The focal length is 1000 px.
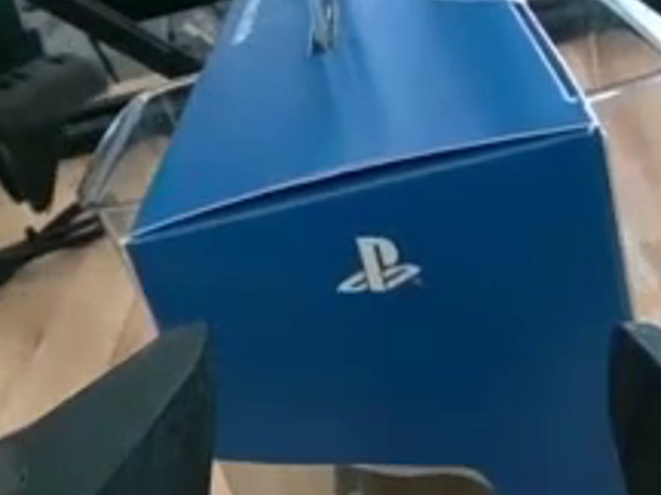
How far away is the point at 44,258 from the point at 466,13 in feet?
1.548

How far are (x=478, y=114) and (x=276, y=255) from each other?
0.033 meters

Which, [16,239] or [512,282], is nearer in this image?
[512,282]

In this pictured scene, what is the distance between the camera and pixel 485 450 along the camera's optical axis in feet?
0.479

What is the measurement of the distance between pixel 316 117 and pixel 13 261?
47.7cm

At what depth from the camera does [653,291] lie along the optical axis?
1.338 feet

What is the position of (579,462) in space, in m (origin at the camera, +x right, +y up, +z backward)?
(0.036, -0.031, -0.147)

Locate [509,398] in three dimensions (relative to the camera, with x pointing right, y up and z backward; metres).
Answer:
(0.025, -0.021, -0.141)

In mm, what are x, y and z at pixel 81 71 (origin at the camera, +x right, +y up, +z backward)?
(-125, 89, -495)

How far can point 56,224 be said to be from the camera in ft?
1.999

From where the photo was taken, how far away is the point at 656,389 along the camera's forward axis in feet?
0.314

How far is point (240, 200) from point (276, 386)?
2.8 centimetres

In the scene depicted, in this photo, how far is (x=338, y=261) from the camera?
13.1 centimetres

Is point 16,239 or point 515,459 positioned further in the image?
point 16,239

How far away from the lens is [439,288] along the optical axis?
13.3 centimetres

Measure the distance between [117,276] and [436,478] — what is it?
0.417m

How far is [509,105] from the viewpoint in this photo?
0.133 m

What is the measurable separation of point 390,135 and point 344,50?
4.6 centimetres

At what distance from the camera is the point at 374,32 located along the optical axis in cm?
17.8

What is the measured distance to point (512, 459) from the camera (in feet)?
0.481
